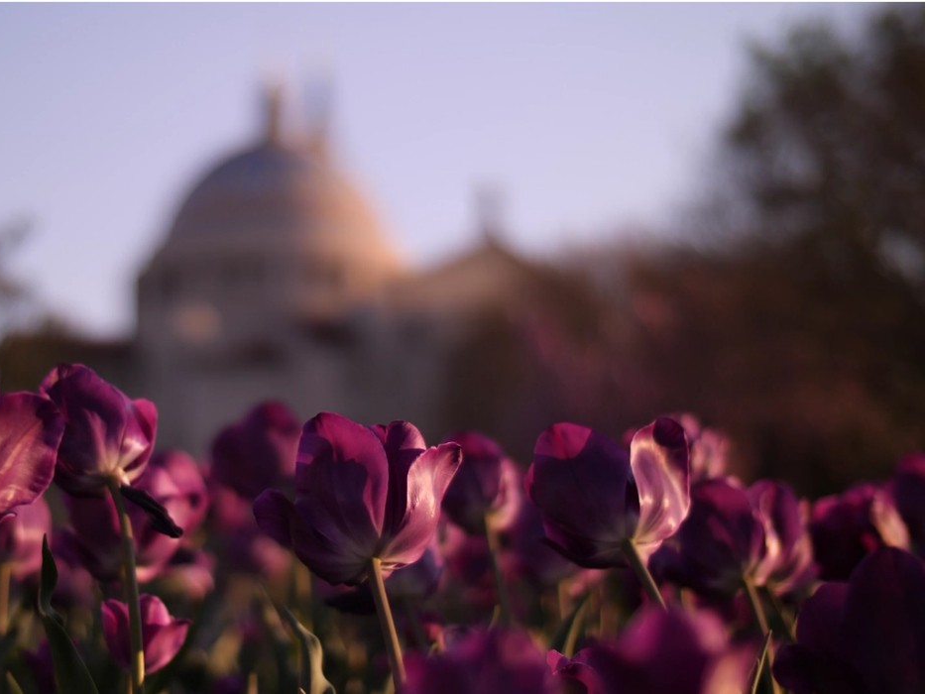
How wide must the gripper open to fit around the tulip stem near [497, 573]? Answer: 0.006 m.
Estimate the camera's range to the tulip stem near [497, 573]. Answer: 0.764 m.
